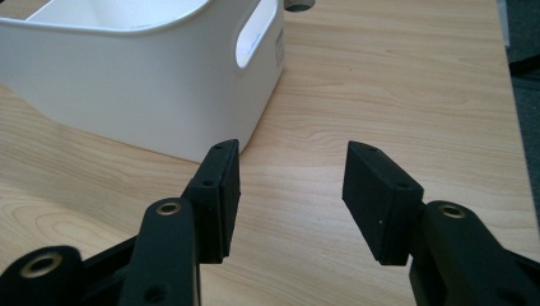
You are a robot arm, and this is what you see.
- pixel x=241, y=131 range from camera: 0.24 meters
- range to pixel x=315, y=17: 0.37 meters
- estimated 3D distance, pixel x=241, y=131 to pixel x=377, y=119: 0.14 meters
